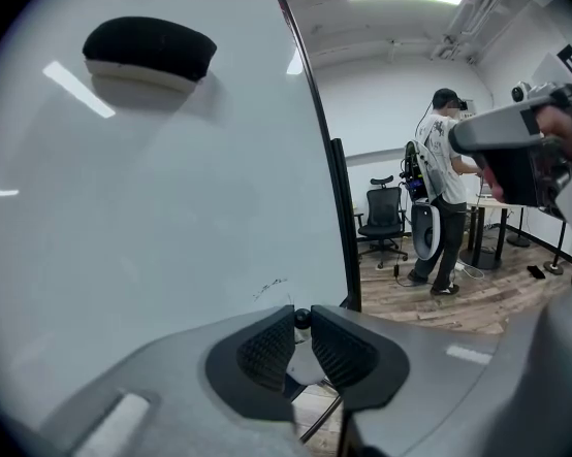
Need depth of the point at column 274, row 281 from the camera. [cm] ~18.3 cm
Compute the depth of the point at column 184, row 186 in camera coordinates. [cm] ~12.2 cm
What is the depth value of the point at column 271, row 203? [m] ~0.180 m
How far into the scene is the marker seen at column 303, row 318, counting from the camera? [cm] ~9.6 cm
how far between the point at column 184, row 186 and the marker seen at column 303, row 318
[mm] ~141 mm
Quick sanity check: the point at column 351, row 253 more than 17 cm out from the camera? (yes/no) yes
